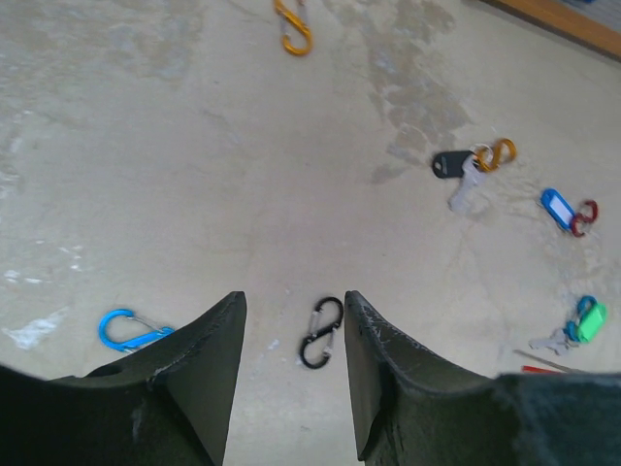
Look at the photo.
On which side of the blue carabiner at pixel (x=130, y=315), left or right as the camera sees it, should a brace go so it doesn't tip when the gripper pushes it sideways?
Left.
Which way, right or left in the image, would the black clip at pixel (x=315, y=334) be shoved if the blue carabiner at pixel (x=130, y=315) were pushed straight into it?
Right.
